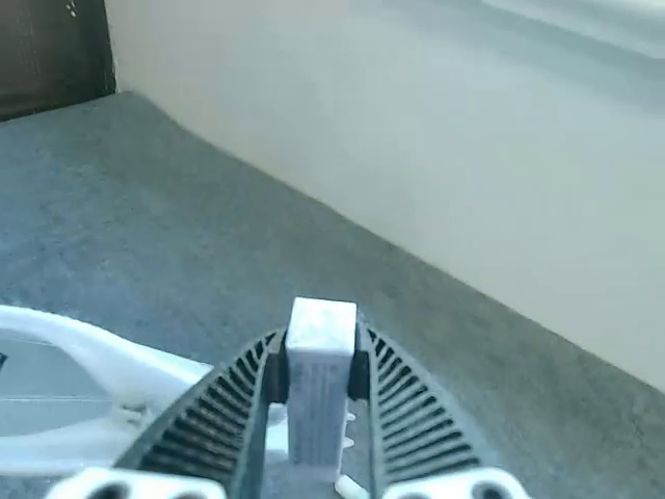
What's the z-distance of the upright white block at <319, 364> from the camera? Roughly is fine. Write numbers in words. twelve centimetres
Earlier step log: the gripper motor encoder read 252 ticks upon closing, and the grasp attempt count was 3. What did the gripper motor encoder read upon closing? The gripper motor encoder read 252 ticks upon closing.
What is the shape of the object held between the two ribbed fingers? A rectangular prism
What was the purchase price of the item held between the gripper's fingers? The price of the item cannot be determined from this photo.
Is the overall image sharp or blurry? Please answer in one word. Blurry
